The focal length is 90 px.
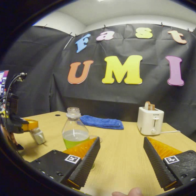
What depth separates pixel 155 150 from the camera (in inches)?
2.94

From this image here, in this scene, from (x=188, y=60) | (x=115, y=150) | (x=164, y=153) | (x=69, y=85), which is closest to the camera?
(x=164, y=153)

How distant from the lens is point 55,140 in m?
0.332

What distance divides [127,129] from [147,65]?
21.39 inches

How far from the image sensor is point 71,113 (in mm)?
157

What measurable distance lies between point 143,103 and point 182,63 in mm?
483

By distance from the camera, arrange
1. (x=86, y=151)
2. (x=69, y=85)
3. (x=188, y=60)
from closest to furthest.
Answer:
1. (x=86, y=151)
2. (x=188, y=60)
3. (x=69, y=85)

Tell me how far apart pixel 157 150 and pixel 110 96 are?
1.962ft

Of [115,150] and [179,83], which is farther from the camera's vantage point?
[179,83]

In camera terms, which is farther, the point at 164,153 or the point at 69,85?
the point at 69,85

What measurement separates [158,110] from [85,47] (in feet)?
3.387

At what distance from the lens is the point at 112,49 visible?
0.701 m

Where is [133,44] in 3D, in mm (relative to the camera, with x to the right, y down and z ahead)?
(276, -564, 610)

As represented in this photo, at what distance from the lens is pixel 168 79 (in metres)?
0.428

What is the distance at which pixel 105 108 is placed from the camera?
0.690m

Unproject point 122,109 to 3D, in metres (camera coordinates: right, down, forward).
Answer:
(0.185, 0.097, 0.628)

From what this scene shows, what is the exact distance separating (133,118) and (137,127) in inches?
4.77

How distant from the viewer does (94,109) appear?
2.407ft

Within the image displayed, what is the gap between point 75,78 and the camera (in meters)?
0.859

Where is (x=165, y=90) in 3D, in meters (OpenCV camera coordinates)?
(0.454, -0.061, 0.458)

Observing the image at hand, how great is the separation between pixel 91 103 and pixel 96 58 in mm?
487

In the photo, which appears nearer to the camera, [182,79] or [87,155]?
[87,155]

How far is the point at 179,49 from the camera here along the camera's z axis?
1.238ft
